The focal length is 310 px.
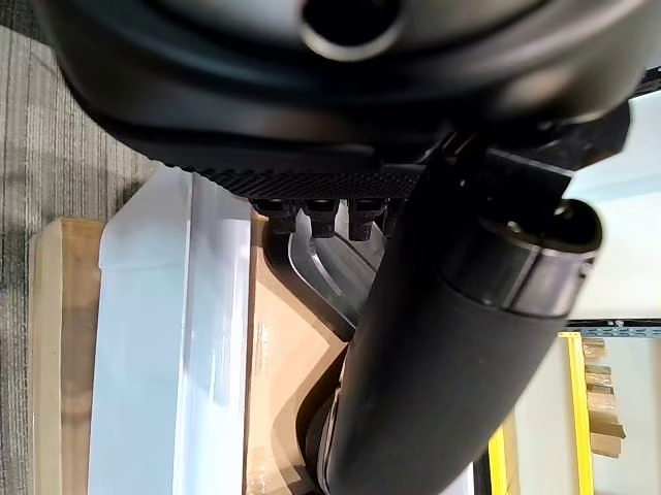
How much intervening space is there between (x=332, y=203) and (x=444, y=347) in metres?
0.095

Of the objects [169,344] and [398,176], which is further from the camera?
[169,344]

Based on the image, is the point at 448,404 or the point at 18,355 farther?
the point at 18,355

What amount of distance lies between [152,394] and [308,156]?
0.244 m

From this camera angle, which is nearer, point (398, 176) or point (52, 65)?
point (398, 176)

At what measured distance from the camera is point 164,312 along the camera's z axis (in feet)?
0.725

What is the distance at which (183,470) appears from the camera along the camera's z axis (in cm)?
19.6

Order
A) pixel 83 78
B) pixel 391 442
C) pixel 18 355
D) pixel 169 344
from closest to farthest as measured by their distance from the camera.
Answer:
pixel 83 78
pixel 391 442
pixel 169 344
pixel 18 355

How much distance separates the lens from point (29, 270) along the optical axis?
0.436 metres

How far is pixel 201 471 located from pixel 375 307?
0.653 ft

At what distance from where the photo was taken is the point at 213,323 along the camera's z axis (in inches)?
7.99

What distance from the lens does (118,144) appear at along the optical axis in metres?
0.540

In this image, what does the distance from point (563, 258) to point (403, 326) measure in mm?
30

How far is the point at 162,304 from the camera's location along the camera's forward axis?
0.739 feet

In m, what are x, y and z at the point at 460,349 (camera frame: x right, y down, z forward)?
(0.021, 0.017, 0.060)

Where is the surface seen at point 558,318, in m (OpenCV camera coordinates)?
(0.038, 0.010, 0.057)

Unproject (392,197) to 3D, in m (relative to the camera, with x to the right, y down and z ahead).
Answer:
(0.015, -0.022, 0.105)

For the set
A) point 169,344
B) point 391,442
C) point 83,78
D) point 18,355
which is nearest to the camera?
point 83,78

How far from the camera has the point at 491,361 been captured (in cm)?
6.0

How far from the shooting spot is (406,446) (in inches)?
2.96

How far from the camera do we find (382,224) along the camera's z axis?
15.9 cm

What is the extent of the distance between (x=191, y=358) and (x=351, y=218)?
140 mm
